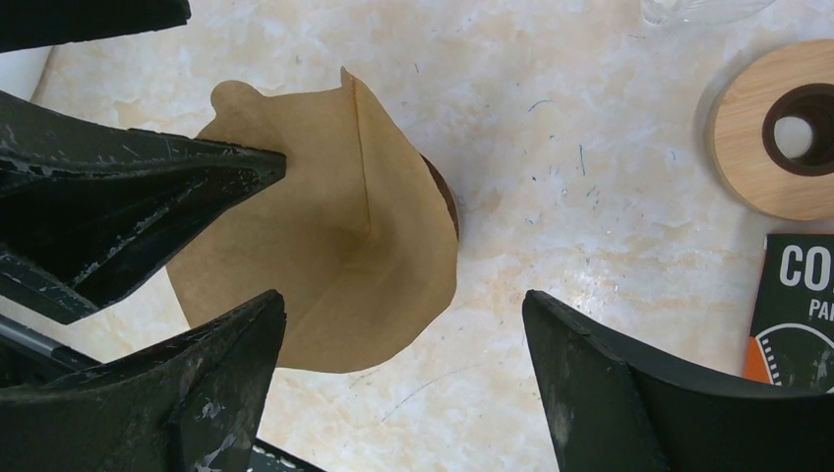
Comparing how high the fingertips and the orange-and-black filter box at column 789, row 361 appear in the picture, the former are higher.
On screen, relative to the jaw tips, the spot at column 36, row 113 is higher.
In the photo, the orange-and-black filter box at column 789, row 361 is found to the right of the gripper.
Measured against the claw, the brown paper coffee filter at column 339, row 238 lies left.
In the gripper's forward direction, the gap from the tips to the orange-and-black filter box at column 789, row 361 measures 1.4 inches.
